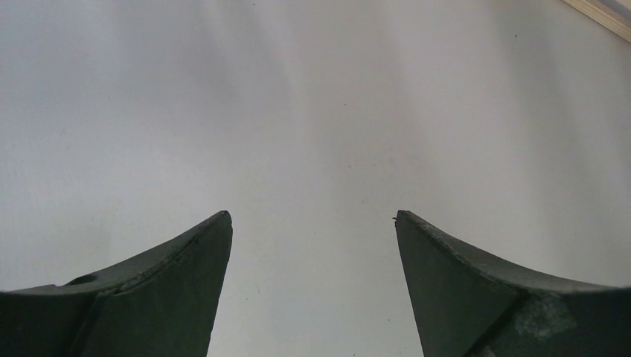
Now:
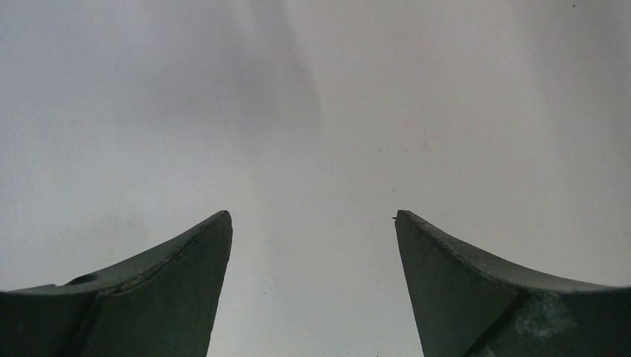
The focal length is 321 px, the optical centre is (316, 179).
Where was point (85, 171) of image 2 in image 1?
[81, 191]
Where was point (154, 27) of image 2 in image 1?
[144, 62]
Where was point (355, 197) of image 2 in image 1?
[329, 209]
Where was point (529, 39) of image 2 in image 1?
[479, 65]
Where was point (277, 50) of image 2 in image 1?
[256, 80]
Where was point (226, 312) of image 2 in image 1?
hidden
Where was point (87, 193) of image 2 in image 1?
[83, 211]
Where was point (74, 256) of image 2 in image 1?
[69, 270]
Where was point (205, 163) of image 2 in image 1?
[192, 181]
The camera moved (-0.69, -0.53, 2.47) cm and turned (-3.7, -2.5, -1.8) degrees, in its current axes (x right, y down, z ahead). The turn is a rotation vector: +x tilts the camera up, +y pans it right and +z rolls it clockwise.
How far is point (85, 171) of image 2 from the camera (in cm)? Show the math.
Same point in image 1: (81, 191)
Lens distortion: small
Without the rotation = (81, 191) rotated by (3.7, 2.5, 1.8) degrees = (102, 163)
Parallax in x = 102 - 85 = 17 px
Pixels from centre = 102 - 316 = -214 px
Depth = (focal length × move right - pixels from centre × move ahead) / parallax = (321 × (-0.69) - (-214) × 2.47) / 17 = (-221.49 - (-528.58)) / 17 = 307.09 / 17 = 18.1 cm
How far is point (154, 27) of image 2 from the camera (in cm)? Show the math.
Same point in image 1: (144, 62)
Lens distortion: small
Without the rotation = (144, 62) rotated by (3.7, 2.5, 1.8) degrees = (161, 36)
Parallax in y = 36 - 27 = 9 px, too small to triangulate
Estimated depth ≈ 20.2 cm
